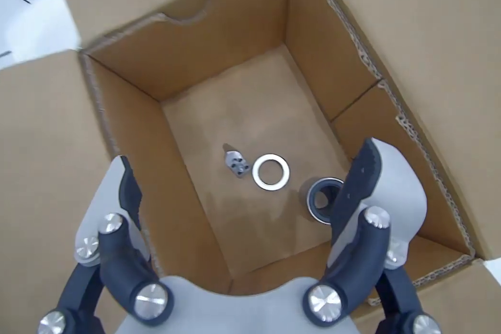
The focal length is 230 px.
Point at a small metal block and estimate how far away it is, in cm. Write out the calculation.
Position in the image: (236, 163)
Edges: (225, 151), (246, 173)
Span in pixels = sqrt((246 - 225)**2 + (173 - 151)**2) = 30 px
True span ~ 4.3 cm
Depth = focal length * true span / span in pixels = 230 * 4.3 / 30 = 33.0 cm
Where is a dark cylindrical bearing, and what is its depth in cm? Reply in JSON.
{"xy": [320, 199], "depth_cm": 32.1}
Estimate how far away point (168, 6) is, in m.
0.214
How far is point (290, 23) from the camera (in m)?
0.294
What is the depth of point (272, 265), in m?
0.312
